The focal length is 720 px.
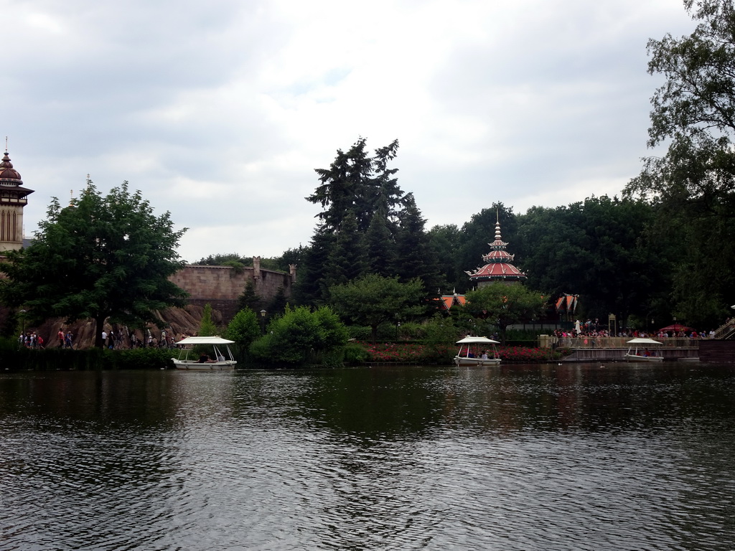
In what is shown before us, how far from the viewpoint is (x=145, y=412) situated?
1934 centimetres

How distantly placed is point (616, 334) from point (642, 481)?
177 ft

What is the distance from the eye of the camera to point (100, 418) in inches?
715

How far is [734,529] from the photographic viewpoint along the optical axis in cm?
848

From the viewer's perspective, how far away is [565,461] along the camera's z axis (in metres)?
12.4

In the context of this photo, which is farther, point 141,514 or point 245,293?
point 245,293

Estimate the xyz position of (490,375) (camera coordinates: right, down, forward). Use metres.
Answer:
(5.98, 4.86, 35.16)

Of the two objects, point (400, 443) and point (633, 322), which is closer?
point (400, 443)

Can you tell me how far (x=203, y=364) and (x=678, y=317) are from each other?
37905 millimetres

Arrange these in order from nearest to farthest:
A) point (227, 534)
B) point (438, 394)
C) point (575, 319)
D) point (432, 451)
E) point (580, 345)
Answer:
point (227, 534), point (432, 451), point (438, 394), point (580, 345), point (575, 319)

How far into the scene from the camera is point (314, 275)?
203 feet

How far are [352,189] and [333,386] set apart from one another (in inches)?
1702

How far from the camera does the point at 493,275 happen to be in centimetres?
6594

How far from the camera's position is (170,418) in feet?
60.0

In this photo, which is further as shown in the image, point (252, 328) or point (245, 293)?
point (245, 293)

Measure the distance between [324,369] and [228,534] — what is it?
3301 centimetres

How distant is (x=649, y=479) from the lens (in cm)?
1102

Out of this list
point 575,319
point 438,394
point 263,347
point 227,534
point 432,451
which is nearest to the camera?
point 227,534

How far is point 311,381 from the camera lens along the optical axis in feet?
102

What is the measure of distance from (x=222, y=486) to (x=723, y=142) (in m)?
32.5

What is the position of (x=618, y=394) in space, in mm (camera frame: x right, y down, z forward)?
(8399, 4001, 24234)

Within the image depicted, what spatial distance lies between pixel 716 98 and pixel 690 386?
50.5 ft

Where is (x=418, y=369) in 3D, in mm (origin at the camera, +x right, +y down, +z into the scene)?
(2901, 5370, 41500)
